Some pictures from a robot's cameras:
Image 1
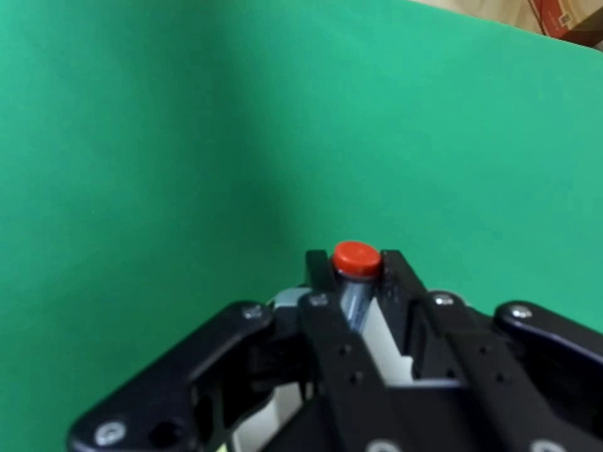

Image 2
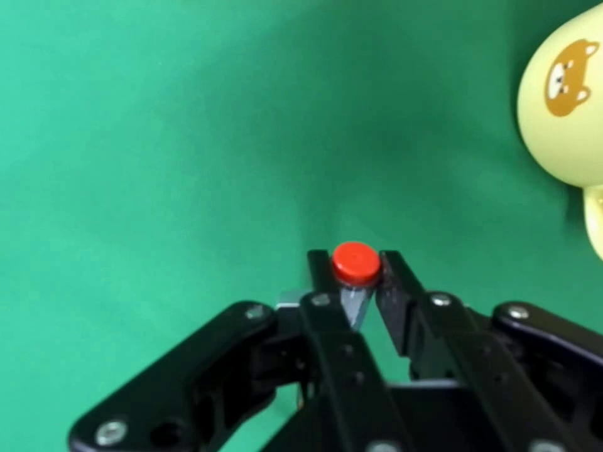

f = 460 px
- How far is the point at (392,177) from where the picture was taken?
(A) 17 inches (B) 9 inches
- (B) 9 inches
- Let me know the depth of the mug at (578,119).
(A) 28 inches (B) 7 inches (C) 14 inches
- (B) 7 inches
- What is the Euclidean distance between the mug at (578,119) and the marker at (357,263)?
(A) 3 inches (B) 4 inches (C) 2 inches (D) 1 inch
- (B) 4 inches
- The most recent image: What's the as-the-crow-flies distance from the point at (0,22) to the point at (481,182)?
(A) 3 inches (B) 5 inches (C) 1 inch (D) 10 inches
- (D) 10 inches
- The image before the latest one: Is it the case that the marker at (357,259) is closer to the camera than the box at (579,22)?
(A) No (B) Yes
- (B) Yes
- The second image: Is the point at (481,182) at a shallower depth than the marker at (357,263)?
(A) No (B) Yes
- (A) No
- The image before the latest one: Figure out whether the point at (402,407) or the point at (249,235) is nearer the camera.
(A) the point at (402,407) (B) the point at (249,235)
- (A) the point at (402,407)
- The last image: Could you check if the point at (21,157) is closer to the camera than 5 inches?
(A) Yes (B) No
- (B) No
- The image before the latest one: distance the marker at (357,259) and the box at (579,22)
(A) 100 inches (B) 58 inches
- (A) 100 inches
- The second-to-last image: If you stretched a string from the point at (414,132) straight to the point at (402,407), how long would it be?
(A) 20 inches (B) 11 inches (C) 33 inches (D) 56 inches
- (B) 11 inches
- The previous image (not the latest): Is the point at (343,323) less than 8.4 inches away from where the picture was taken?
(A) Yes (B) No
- (A) Yes
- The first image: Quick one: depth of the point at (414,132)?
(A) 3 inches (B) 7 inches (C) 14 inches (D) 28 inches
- (C) 14 inches
